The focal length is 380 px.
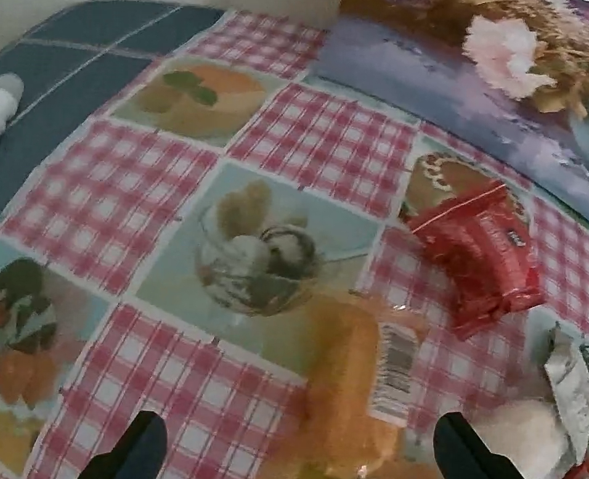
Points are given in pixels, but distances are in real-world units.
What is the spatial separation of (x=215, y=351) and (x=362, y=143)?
0.651 feet

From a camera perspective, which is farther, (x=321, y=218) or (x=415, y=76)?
(x=415, y=76)

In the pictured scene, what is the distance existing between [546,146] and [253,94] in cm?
27.1

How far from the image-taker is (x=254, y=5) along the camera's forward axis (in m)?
0.413

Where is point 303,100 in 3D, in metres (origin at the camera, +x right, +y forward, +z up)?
(0.008, 0.319, 0.124)

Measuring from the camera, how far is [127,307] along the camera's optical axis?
0.196 meters

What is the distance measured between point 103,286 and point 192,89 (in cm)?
19.8

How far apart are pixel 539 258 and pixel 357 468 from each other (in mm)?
234

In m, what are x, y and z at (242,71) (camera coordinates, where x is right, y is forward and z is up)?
(-0.049, 0.337, 0.164)

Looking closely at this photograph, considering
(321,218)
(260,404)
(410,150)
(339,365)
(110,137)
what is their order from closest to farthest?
(339,365) < (260,404) < (321,218) < (110,137) < (410,150)

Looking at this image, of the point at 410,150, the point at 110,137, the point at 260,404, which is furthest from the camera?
the point at 410,150

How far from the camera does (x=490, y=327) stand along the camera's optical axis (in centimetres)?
22.1

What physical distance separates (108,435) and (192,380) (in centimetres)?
5.5

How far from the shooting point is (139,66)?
33.2 centimetres

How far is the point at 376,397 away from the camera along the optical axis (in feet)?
0.473

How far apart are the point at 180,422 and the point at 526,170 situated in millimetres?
358

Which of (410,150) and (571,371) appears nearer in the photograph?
(571,371)

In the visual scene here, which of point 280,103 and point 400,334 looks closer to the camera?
point 400,334

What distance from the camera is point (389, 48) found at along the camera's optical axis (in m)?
0.307

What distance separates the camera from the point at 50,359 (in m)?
0.171

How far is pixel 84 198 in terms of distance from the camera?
0.768ft

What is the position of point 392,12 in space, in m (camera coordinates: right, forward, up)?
(0.083, 0.286, 0.207)

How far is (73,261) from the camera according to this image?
0.679 feet
